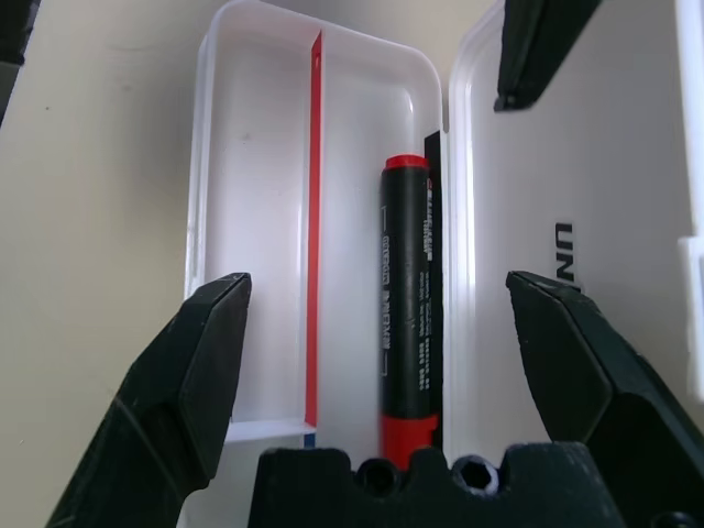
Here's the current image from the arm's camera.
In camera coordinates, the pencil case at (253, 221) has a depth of 6 in.
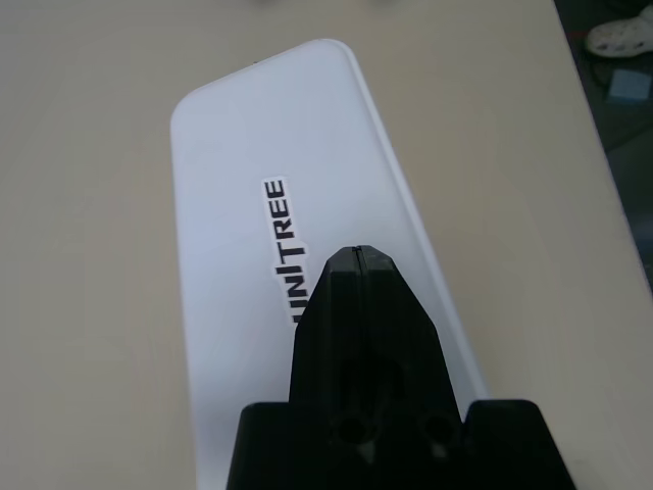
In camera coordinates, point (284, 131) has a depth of 6 in.
